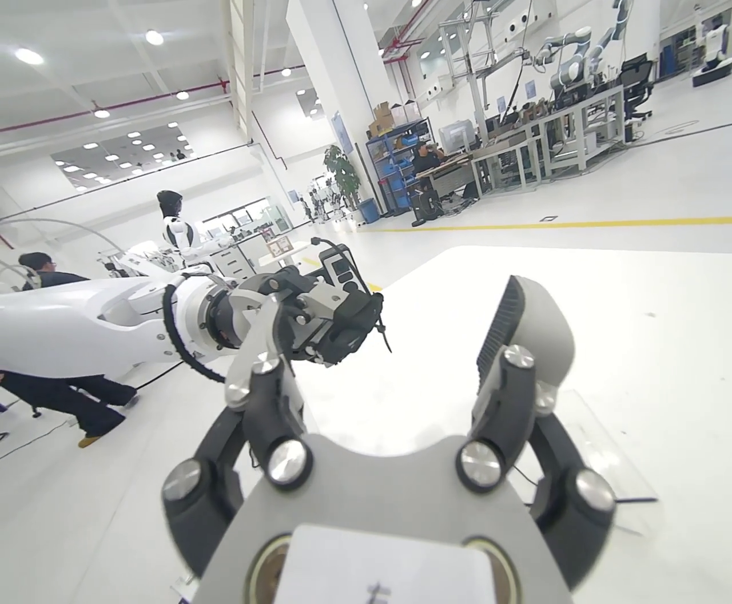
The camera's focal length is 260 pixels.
Of the point at 577,444 and the point at 179,29, the camera is closer to the point at 577,444.
The depth at the point at 468,239 is 2.77 m.
Along the camera's viewing axis, the point at 469,80 is 3.76 m out.
The point at 632,76 has a depth from the camera of 3.62 m.
The distance from the camera to the point at 186,144 comes out to 5.85 m.
The depth of the point at 349,183 is 5.22 m.
